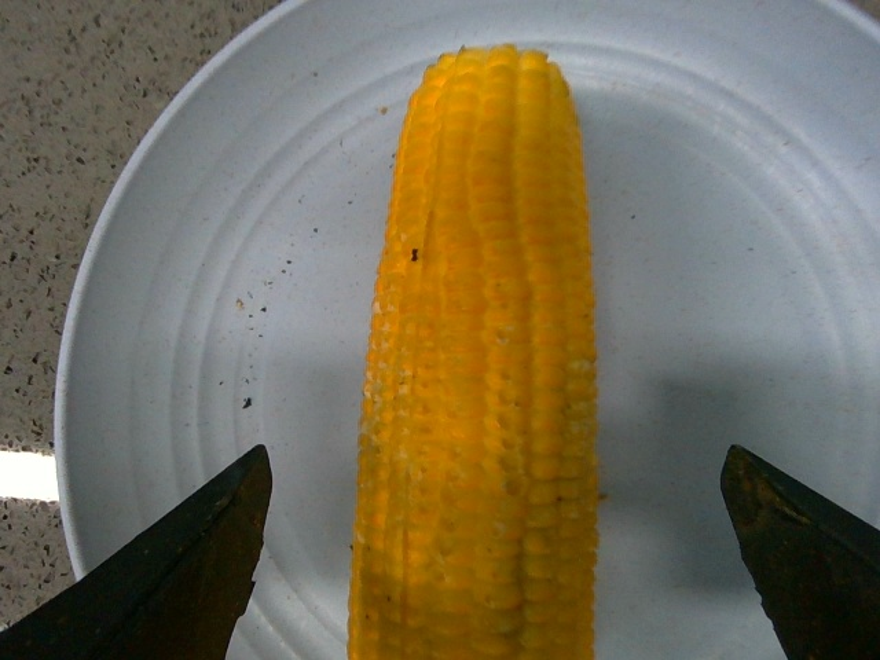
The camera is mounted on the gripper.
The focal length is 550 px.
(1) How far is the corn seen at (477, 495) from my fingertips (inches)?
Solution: 0.3 in.
